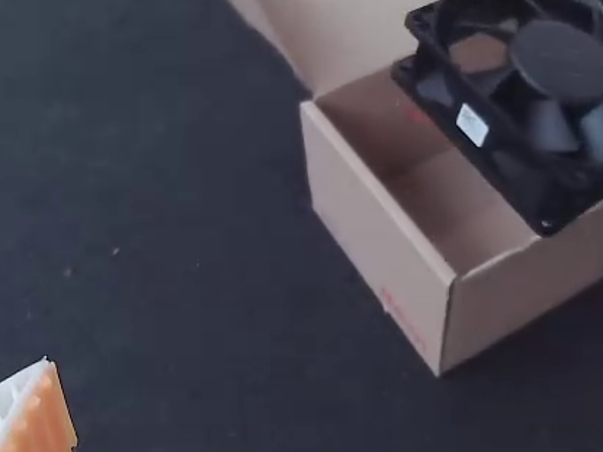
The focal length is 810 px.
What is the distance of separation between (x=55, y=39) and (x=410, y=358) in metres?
0.377

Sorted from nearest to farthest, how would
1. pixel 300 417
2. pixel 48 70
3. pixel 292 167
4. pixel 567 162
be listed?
1. pixel 567 162
2. pixel 300 417
3. pixel 292 167
4. pixel 48 70

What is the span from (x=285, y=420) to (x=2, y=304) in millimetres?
186

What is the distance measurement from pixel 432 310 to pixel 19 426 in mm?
266

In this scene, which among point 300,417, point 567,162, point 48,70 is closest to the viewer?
point 567,162

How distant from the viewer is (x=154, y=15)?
0.592 meters

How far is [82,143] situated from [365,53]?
21.3 centimetres

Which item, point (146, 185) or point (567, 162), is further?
point (146, 185)

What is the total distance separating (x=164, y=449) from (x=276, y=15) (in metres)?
0.232

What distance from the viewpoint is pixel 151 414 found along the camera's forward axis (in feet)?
1.299

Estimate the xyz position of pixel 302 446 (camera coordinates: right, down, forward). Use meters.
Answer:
(0.000, 0.107, 0.380)

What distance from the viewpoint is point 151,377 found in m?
0.409

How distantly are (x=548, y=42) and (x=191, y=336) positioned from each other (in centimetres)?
23.7

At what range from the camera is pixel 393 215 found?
0.354 m

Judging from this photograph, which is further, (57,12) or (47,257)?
(57,12)

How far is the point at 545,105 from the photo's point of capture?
298 millimetres

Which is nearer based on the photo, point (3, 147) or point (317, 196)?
point (317, 196)

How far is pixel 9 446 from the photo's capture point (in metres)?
0.107

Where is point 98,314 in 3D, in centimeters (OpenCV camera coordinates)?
(-11.5, 4.9, 43.4)

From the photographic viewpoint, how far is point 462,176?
469 mm

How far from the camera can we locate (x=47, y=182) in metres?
0.496

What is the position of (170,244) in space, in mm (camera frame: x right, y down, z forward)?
(-76, 11, 458)

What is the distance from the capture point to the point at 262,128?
50.8 cm
